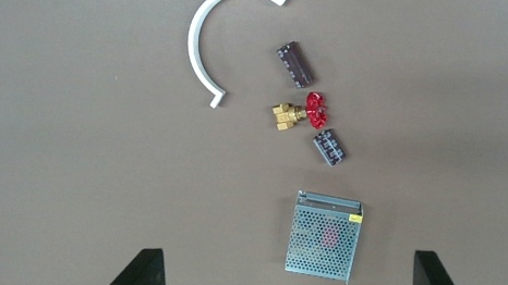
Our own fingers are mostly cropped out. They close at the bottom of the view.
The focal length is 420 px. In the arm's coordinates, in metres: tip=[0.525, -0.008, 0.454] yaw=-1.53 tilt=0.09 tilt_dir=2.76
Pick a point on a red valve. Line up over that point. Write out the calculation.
Red valve: pixel (315, 109)
Where the gripper would land: (319, 107)
Offset right in the picture: about -0.004 m
Offset up in the picture: about -0.003 m
Picture right, in the arm's axes = (cos(yaw), sin(yaw)) = (cos(-1.53), sin(-1.53)) = (0.041, -0.999)
Picture up, in the arm's axes = (-sin(yaw), cos(yaw)) = (0.999, 0.041)
Move = offset right * picture right + offset up * picture up = -0.004 * (0.041, -0.999) + (-0.003) * (0.999, 0.041) = (-0.003, 0.004) m
Goal = tip + move = (0.525, -0.008) + (-0.003, 0.004) = (0.522, -0.004) m
Distance to move = sqrt((-0.003)^2 + 0.004^2) = 0.005 m
Already lined up (within 0.02 m)? 0.005 < 0.02, so yes
